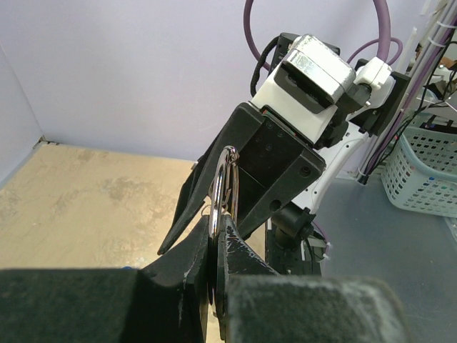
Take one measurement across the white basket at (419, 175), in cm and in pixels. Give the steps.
Actual size ≈ 22.6 cm
Edges: (416, 210), (430, 131)
Size in the image = √((430 - 416)² + (210 - 131)²) = 80 px
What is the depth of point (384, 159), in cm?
83.1
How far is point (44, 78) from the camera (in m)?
0.771
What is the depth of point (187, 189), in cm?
25.1
